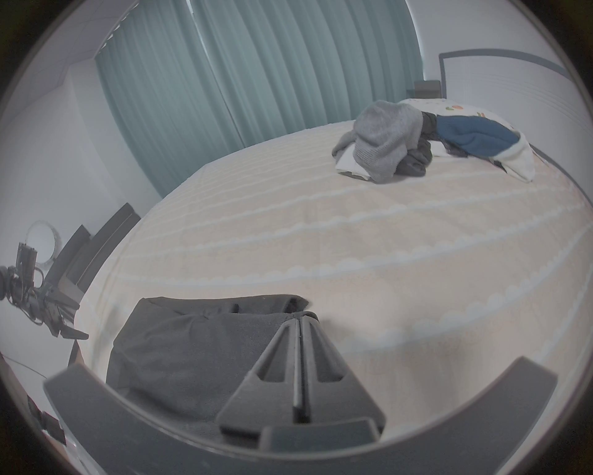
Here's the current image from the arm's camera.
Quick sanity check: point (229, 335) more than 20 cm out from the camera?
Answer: no
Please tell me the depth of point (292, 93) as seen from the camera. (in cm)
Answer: 101.6
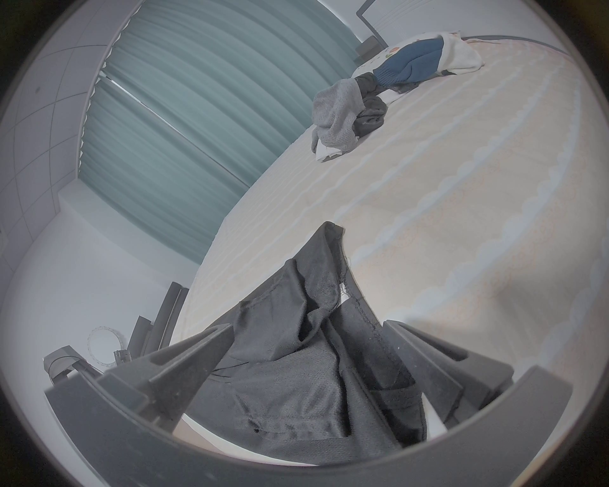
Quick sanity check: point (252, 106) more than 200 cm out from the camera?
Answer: no
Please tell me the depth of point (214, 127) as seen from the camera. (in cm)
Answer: 117.7
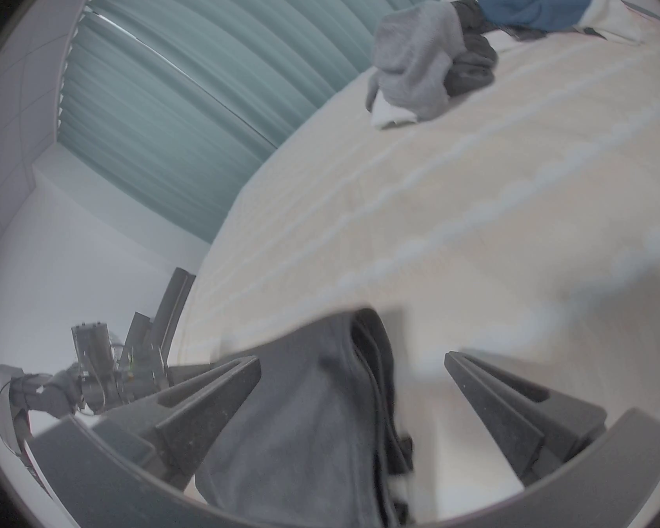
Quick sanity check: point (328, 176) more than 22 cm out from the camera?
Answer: yes
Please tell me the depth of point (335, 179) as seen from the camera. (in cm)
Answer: 28.6
